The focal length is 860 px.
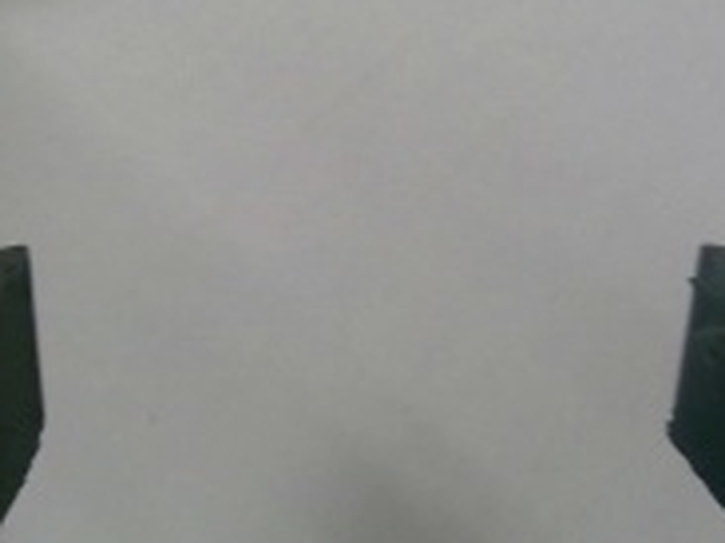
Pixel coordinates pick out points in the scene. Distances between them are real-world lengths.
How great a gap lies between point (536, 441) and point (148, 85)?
0.122 m

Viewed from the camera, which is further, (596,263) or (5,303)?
(596,263)

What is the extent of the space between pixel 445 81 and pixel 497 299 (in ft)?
0.201

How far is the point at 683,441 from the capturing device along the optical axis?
9.5 centimetres

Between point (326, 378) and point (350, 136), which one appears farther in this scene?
point (350, 136)

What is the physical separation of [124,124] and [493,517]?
0.391 feet

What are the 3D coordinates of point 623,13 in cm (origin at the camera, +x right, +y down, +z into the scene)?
(6.7, -6.7, 22.7)

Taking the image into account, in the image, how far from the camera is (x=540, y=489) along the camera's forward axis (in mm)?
160

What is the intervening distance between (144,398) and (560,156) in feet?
0.350

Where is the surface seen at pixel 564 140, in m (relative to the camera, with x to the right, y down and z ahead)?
(0.046, -0.030, 0.202)

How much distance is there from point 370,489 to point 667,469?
0.178 feet

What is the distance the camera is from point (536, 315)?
17.8 centimetres

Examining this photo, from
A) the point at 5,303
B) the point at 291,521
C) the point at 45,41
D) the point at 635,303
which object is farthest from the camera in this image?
the point at 45,41

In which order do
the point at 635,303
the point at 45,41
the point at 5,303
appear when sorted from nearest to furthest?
the point at 5,303 → the point at 635,303 → the point at 45,41

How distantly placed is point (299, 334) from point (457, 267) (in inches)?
1.44

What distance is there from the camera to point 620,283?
0.183 m

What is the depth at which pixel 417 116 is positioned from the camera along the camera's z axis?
0.671 feet

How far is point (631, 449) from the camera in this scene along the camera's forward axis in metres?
0.165

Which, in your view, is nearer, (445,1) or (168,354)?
(168,354)

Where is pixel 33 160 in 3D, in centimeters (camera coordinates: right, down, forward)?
(-7.6, -2.6, 19.2)

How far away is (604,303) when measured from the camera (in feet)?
0.591

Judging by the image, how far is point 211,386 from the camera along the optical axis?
16.7 centimetres

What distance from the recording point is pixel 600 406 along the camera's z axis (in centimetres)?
16.9
